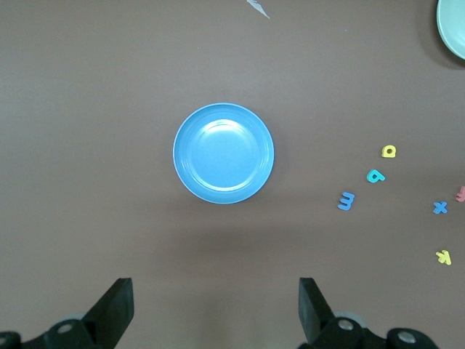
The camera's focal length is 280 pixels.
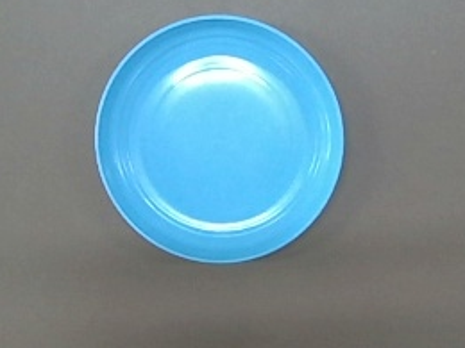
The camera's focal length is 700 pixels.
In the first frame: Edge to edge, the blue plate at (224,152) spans 198 mm.
